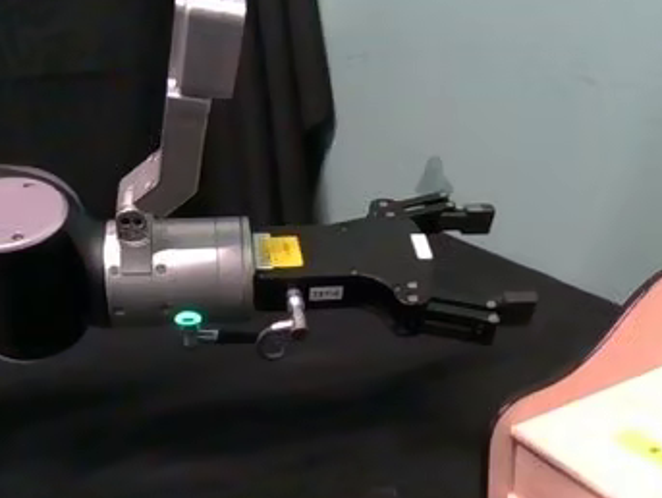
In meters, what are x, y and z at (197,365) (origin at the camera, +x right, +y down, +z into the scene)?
(-0.105, 0.093, 0.594)

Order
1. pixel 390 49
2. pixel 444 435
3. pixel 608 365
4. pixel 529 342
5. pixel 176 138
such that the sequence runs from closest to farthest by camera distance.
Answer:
pixel 176 138
pixel 608 365
pixel 444 435
pixel 529 342
pixel 390 49

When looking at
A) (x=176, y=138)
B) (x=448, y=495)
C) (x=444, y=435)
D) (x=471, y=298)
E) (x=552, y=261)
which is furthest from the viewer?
(x=552, y=261)

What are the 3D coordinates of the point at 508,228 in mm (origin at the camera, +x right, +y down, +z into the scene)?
(182, -20, 783)

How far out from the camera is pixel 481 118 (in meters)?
0.785

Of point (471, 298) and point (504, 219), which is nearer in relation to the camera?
point (471, 298)

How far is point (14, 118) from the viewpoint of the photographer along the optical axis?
867 millimetres

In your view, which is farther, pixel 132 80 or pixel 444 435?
pixel 132 80

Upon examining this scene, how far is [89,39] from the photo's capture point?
904 millimetres

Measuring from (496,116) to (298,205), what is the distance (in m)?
0.386

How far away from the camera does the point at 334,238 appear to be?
42.1 centimetres

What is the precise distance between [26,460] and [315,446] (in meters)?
0.188

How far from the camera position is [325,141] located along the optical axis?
1081 millimetres

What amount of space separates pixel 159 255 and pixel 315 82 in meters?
0.688

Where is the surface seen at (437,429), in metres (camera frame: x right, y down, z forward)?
(0.070, 0.118, 0.490)

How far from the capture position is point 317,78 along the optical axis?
103.0 cm

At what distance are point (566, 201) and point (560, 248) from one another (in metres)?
0.046

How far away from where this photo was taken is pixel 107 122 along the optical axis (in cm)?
93.5

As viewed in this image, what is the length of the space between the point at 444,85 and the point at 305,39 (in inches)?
10.36

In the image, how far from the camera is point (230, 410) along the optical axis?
1.731 feet

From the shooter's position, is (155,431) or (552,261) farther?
(552,261)

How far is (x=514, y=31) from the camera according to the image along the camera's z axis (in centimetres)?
72.2

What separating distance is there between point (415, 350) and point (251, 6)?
22.83 inches
